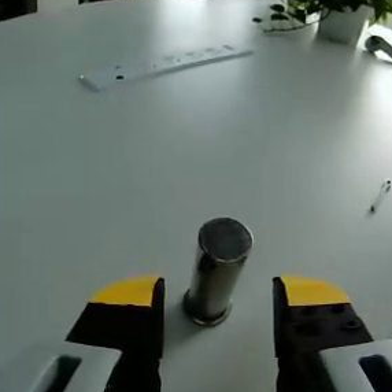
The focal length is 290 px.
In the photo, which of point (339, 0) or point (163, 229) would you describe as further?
point (339, 0)

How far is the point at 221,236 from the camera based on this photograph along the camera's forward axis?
10.3 cm

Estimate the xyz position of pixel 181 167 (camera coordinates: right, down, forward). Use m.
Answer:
(-0.011, -0.022, 0.223)

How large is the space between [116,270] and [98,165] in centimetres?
9.3

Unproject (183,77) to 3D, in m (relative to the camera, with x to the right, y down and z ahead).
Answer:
(-0.017, -0.147, 0.341)

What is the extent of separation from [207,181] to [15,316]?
0.160 metres

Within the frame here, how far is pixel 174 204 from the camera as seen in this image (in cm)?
19.6

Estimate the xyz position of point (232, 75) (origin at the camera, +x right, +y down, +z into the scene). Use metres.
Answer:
(0.048, -0.159, 0.360)

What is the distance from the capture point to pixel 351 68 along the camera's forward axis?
1.553 feet

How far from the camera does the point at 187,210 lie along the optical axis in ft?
0.638

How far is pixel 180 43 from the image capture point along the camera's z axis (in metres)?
0.442

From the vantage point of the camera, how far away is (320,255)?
0.176 metres

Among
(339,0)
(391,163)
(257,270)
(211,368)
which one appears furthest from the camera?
(339,0)

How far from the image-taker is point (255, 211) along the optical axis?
0.199m

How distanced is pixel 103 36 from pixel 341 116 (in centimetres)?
41.9

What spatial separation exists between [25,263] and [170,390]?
10.7cm

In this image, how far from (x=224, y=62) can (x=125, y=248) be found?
33.3 cm

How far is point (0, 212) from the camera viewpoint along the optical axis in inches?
6.69

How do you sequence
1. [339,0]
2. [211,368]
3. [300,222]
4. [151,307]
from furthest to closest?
[339,0]
[300,222]
[211,368]
[151,307]

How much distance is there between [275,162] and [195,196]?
8.3 centimetres

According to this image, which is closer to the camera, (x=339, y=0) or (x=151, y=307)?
(x=151, y=307)

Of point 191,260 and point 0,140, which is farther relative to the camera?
point 0,140

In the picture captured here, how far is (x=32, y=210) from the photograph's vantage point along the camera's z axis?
17.7 centimetres
